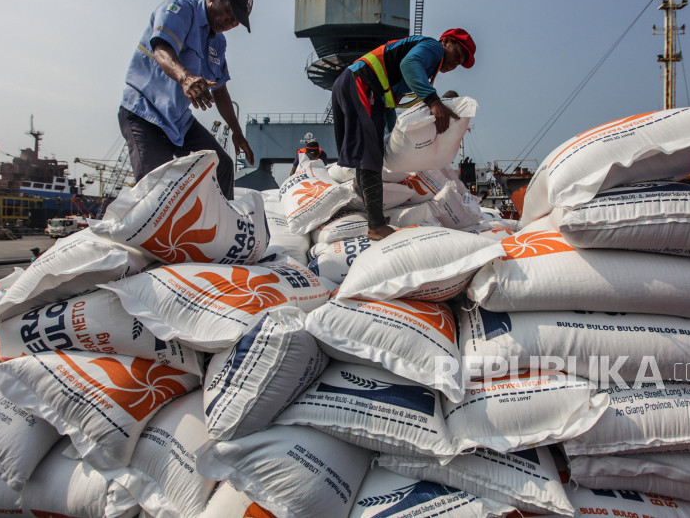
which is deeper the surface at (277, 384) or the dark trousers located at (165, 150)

the dark trousers located at (165, 150)

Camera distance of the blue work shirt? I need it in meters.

about 2.10 metres

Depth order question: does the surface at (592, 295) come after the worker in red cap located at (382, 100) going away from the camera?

no

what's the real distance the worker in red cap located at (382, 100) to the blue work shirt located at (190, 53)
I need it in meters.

about 0.94 metres

